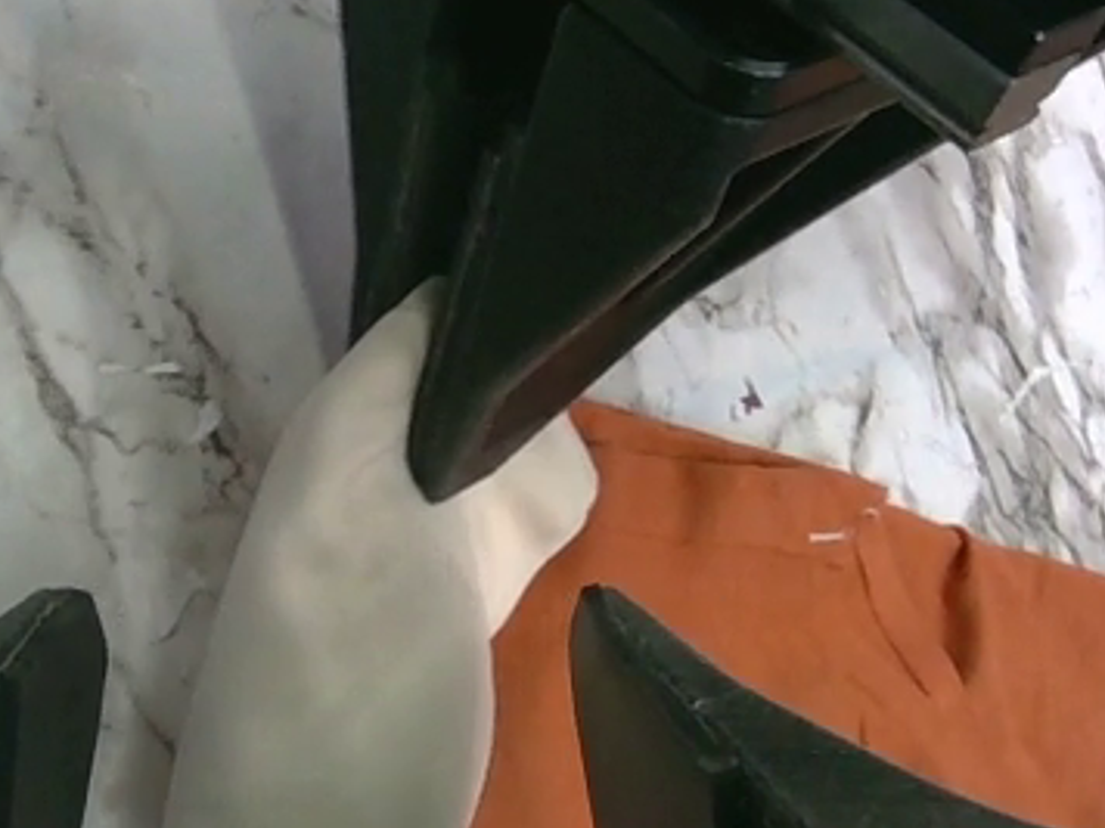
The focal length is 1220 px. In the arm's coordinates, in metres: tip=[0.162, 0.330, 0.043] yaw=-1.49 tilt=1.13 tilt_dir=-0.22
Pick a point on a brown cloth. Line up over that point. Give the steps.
Brown cloth: pixel (808, 668)
Spot straight below the gripper: (325, 621)
Error right in the image ≈ 0.111 m
Error up in the image ≈ -0.006 m
Image right, in the arm's axes = (cos(yaw), sin(yaw)) = (cos(-1.49), sin(-1.49)) = (0.081, -0.997)
Image up, in the arm's axes = (-sin(yaw), cos(yaw)) = (0.997, 0.081)
Move = error right × image right + error up × image up = 0.111 × (0.081, -0.997) + (-0.006) × (0.997, 0.081) = (0.003, -0.111) m
New position = tip + move = (0.162, 0.330) + (0.003, -0.111) = (0.165, 0.219) m
Distance to move = √(0.003² + (-0.111)²) = 0.111 m
Lined up before the move (within 0.02 m)? 0.111 ≥ 0.02, so no
